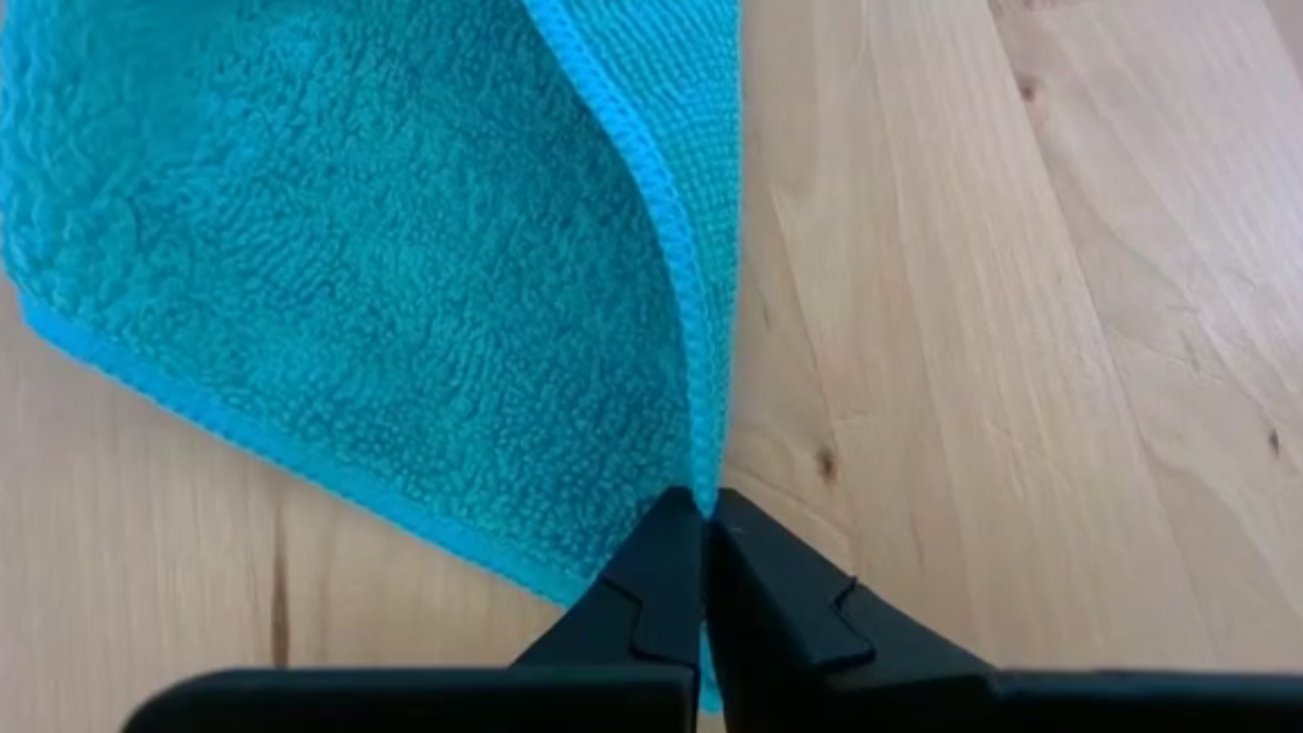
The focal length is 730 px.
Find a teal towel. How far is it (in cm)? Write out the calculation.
Pixel: (366, 201)
Edge pixels: (21, 299), (733, 299)
Apparent size = 733 - 21 = 712 px
Actual size: about 10.8 cm
Distance from the camera = focal length * actual size / apparent size = 730 * 10.8 / 712 = 11.1 cm
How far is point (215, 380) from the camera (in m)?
0.113
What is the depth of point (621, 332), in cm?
11.7
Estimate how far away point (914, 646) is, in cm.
6.2
